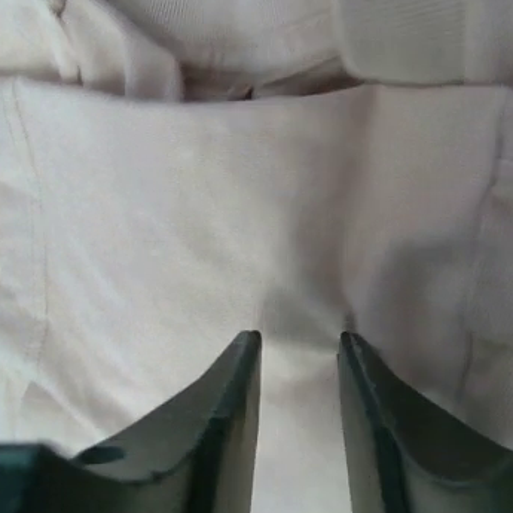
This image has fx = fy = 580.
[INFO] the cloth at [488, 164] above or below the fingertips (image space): above
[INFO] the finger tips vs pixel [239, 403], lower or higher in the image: higher
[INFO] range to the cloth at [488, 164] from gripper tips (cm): 6.7
